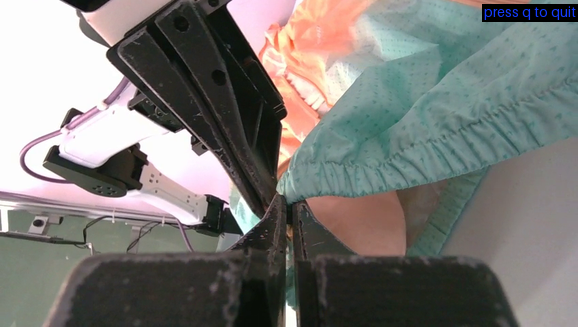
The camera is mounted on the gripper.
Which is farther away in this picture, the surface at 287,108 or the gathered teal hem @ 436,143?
The surface at 287,108.

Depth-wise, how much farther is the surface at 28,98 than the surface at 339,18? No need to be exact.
About 0.35 m.

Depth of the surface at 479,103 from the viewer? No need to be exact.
About 0.15 m.

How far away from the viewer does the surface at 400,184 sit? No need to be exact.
About 0.16 m.

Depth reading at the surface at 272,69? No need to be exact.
About 0.75 m.

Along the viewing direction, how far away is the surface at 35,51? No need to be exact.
About 0.73 m.

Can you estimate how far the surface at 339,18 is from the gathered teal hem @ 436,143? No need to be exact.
About 0.33 m.

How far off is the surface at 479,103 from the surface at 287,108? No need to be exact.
About 0.43 m.

